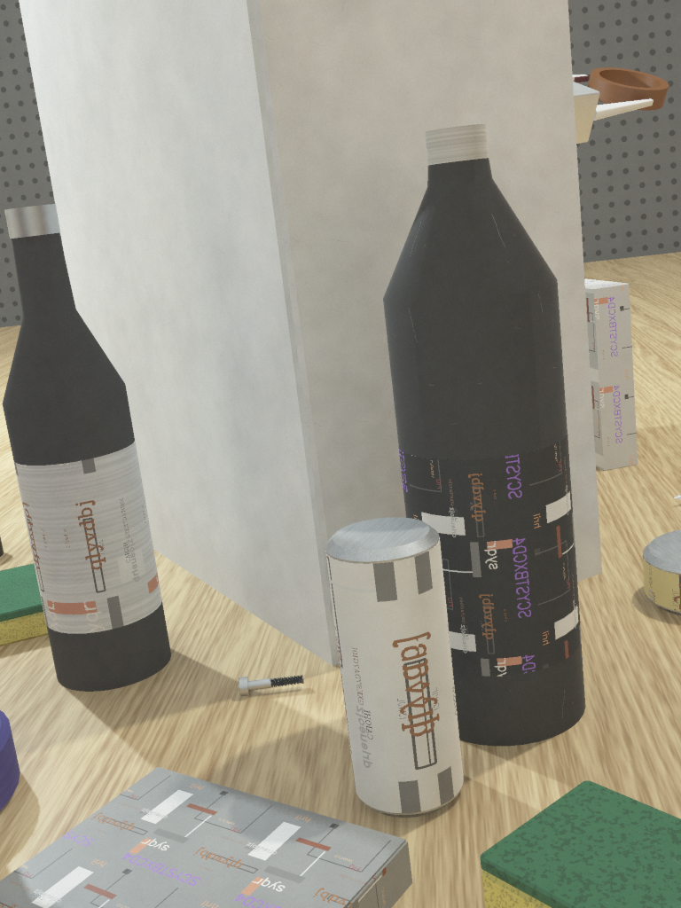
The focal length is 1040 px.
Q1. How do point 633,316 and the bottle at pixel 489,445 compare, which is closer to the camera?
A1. the bottle at pixel 489,445

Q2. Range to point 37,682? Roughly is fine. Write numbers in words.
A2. sixty-eight centimetres

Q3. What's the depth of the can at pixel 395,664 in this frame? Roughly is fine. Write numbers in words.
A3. forty-seven centimetres

